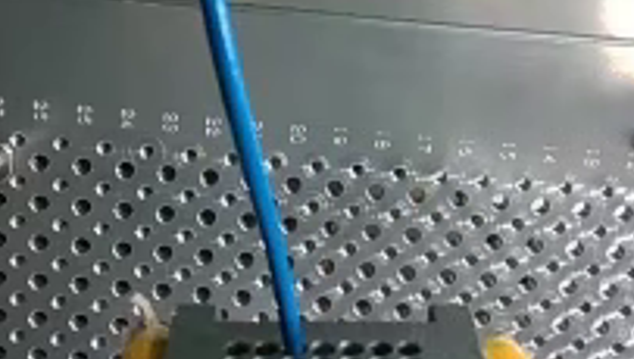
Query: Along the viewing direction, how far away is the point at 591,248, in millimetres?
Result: 459 mm
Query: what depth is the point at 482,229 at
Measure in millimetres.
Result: 456 mm
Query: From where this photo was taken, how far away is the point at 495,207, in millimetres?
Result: 455 mm
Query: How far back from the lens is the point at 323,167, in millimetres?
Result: 448 mm
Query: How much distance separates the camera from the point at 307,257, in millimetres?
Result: 457 mm
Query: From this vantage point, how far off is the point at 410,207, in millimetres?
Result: 452 mm
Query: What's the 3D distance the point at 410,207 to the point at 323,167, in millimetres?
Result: 47 mm
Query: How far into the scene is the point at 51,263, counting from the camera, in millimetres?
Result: 456 mm
